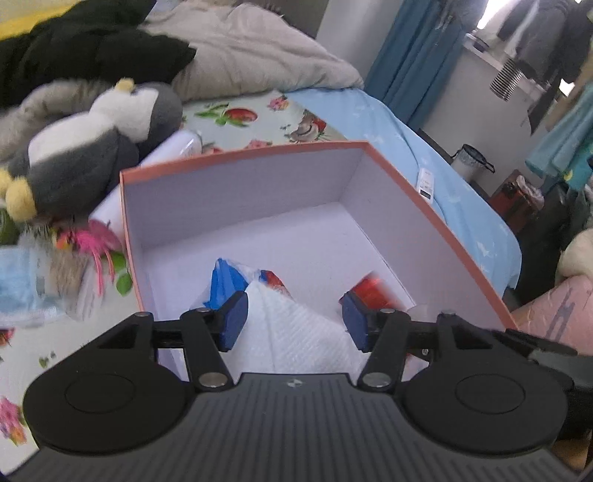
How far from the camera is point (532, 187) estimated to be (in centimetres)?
122.5

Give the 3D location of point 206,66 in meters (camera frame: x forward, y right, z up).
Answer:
(0.479, -0.186, 0.345)

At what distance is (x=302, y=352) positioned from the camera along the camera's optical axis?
0.577ft

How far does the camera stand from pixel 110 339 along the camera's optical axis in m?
0.07

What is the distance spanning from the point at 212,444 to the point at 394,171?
340mm

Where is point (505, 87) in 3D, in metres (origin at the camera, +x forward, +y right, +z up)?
(1.015, 1.128, 0.785)

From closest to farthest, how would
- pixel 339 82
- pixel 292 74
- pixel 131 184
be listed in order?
1. pixel 131 184
2. pixel 292 74
3. pixel 339 82

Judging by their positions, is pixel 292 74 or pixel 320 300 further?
pixel 292 74

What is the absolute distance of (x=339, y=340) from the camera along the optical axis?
201 millimetres

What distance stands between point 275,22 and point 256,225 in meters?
0.97

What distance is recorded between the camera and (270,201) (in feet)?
1.15

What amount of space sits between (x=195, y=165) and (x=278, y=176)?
104mm

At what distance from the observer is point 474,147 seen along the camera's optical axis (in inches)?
70.05

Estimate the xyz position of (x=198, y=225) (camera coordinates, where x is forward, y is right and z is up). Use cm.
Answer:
(31.3, -11.5, 0.9)

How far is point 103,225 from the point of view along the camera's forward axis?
245 millimetres

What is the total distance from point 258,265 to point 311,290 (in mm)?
69

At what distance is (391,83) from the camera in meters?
2.02

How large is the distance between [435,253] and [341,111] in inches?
19.64

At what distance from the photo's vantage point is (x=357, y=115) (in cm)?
67.4

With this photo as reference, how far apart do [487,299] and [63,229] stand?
1.644 ft

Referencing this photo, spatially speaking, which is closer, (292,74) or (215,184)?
(215,184)

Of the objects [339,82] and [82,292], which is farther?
[339,82]

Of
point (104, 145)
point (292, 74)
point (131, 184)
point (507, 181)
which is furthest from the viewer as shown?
point (507, 181)
